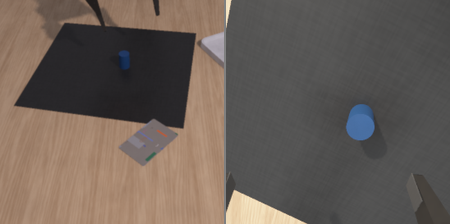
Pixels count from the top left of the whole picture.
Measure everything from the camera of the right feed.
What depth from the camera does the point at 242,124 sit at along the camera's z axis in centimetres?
21.1

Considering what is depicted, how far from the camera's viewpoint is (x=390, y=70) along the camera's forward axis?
0.604 feet

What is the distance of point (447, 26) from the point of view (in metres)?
0.173

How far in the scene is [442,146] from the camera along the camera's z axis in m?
0.194

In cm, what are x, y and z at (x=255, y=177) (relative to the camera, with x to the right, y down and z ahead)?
(-8.9, 7.1, 22.6)

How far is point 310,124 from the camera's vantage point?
8.00 inches

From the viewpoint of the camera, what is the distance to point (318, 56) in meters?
0.188

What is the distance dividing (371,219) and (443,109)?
130 mm

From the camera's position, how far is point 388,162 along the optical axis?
0.203m

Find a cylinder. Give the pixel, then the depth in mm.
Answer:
(360, 122), 165 mm

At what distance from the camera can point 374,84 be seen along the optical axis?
18.8 cm

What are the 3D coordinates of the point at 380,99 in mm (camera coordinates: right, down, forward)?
(35, -9, 190)
